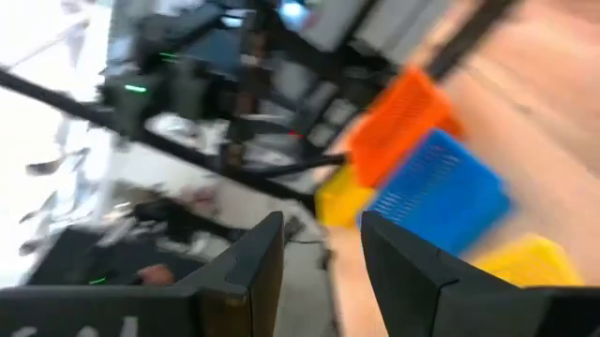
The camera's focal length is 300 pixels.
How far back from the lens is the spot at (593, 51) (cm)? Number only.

42.4

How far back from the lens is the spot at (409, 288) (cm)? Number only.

7.1

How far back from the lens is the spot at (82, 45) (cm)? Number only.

368.8

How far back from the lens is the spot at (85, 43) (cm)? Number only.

370.6

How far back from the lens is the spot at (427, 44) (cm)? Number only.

75.6

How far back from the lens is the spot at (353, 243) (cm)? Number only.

71.5

